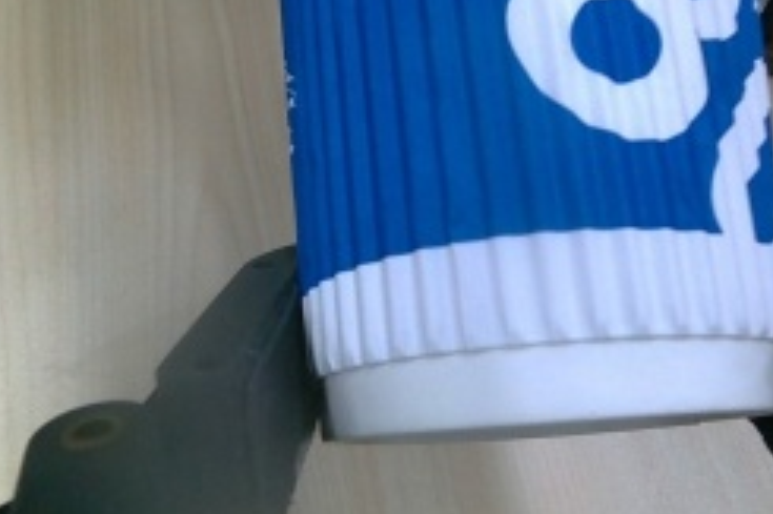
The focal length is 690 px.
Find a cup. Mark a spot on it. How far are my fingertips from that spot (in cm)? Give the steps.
Where the fingertips would meet: at (519, 300), depth: about 11.2 cm
Cup: at (547, 288), depth: about 6.3 cm
Forward = object depth - fingertip depth = 6.3 - 11.2 = -4.9 cm
Right of the fingertips: about -0.1 cm
Down from the fingertips: about -0.5 cm
Straight-line distance = sqrt(forward^2 + right^2 + down^2) = sqrt((-4.9)^2 + (-0.1)^2 + (-0.5)^2) = 4.9 cm
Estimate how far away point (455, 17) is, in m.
0.07
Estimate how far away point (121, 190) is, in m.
0.22
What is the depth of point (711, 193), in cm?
7.0
